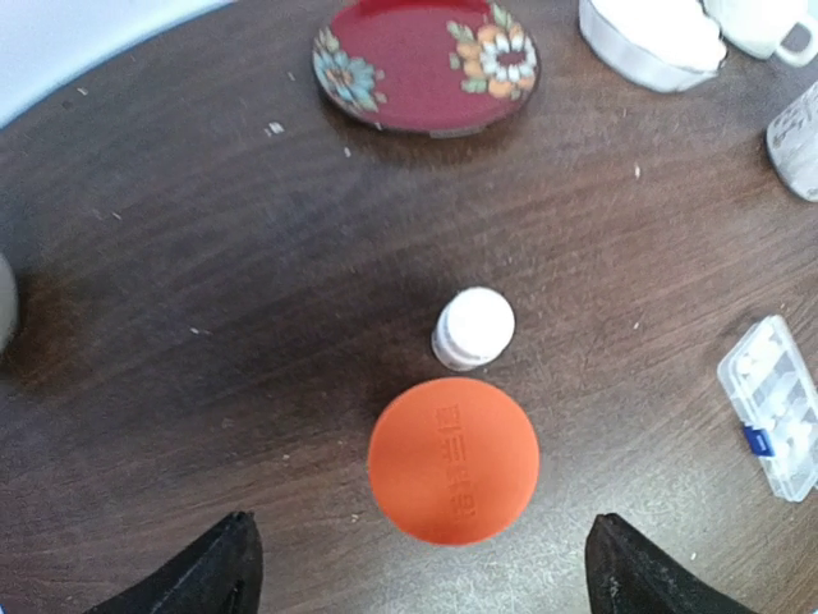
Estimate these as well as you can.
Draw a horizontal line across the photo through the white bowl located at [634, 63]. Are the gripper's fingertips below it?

yep

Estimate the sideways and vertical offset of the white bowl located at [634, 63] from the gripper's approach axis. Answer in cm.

16.1 to the right, 15.8 up

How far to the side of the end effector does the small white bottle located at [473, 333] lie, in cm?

2.0 to the right

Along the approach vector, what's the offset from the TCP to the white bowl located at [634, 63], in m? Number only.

0.260

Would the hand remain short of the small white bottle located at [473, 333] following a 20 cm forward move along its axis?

nope

